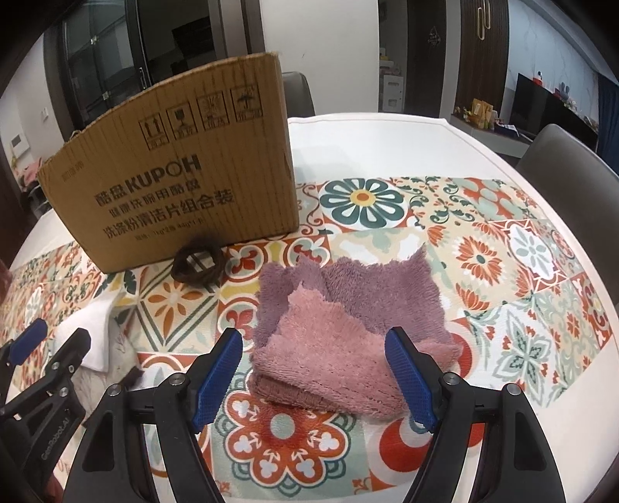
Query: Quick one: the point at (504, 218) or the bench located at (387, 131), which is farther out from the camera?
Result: bench located at (387, 131)
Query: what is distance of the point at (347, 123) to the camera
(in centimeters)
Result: 41.5
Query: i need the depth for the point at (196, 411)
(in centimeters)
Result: 6.1
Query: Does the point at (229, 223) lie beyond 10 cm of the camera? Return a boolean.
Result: True
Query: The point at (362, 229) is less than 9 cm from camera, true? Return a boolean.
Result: False
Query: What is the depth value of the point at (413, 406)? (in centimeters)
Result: 7.4
